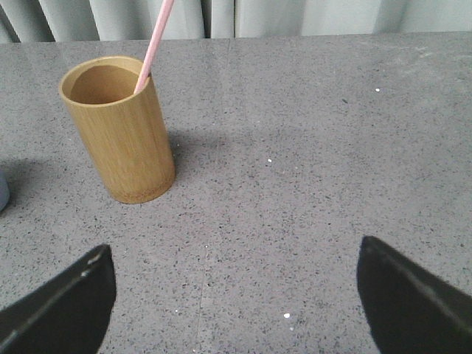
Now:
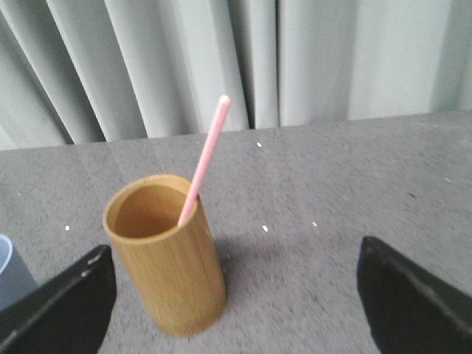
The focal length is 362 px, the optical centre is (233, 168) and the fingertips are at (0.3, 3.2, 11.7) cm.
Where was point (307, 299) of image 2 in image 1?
[245, 176]
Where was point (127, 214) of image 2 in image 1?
[82, 89]
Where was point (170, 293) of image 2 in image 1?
[124, 159]
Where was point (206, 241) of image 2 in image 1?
[158, 119]
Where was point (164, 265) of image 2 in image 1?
[117, 130]
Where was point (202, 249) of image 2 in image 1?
[153, 124]
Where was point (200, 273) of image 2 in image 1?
[152, 145]
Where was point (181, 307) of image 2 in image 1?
[133, 174]
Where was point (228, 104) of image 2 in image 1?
out of view
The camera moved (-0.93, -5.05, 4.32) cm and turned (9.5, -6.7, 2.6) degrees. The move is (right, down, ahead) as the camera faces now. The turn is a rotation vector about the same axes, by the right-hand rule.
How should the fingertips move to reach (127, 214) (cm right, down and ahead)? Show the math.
Same point in image 1: (82, 89)
Lens distortion: small
Without the rotation = (82, 89) rotated by (-9.5, 6.7, -2.6) degrees = (130, 158)
Shift in y = 158 - 214 = -56 px
Pixels from centre = 158 - 168 = -10 px
Depth = (focal length · move down - pixels from centre · move ahead) / shift = (362 · (-5.05) - (-10) · 4.32) / (-56) = (-1828.1 - (-43.2)) / (-56) = -1784.9 / (-56) = 31.9 cm
Right of the camera = (x - centre x) · depth / focal length = (127 - 233) · 31.9 / 362 = -9.3 cm
Down from the camera = (y - centre y) · depth / focal length = (214 - 168) · 31.9 / 362 = 4.1 cm
Offset = (right, down, depth) - fingertips = (-9.3, 4.1, 31.9) - (0.3, 3.2, 11.7) = (-9.6, 0.9, 20.2) cm
Is that point where the fingertips would close? no
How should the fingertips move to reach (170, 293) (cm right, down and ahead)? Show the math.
Same point in image 1: (124, 159)
Lens distortion: small
Without the rotation = (124, 159) rotated by (-9.5, 6.7, -2.6) degrees = (169, 223)
Shift in y = 223 - 293 = -70 px
Pixels from centre = 223 - 168 = 55 px
Depth = (focal length · move down - pixels from centre · move ahead) / shift = (362 · (-5.05) - 55 · 4.32) / (-70) = (-1828.1 - 237.6) / (-70) = -2065.7 / (-70) = 29.5 cm
Right of the camera = (x - centre x) · depth / focal length = (170 - 233) · 29.5 / 362 = -5.1 cm
Down from the camera = (y - centre y) · depth / focal length = (293 - 168) · 29.5 / 362 = 10.2 cm
Offset = (right, down, depth) - fingertips = (-5.1, 10.2, 29.5) - (0.3, 3.2, 11.7) = (-5.4, 7.0, 17.8) cm
Is that point where the fingertips would close? no
